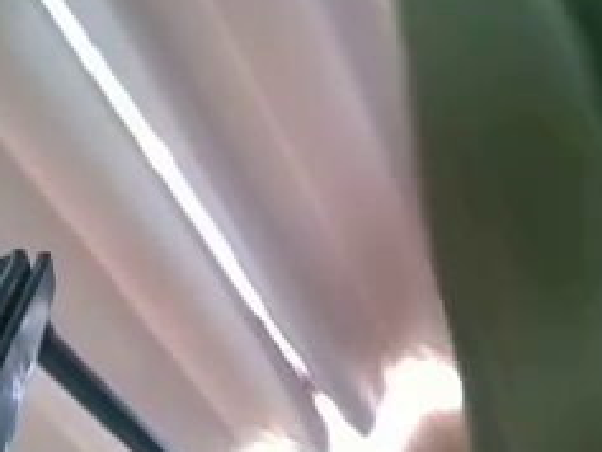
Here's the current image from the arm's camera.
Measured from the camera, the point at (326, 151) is 35.1 in away.
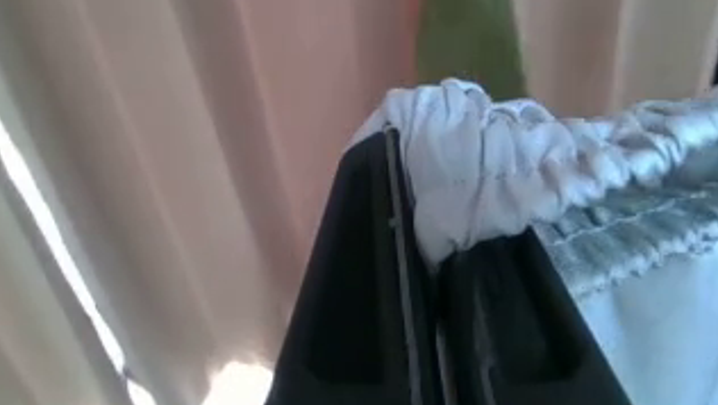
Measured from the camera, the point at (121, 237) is 33.6 in away.
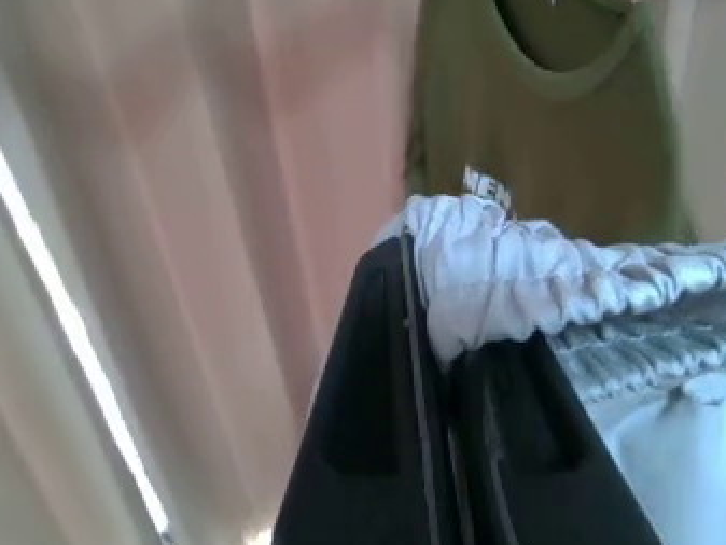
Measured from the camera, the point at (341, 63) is 27.4 in away.
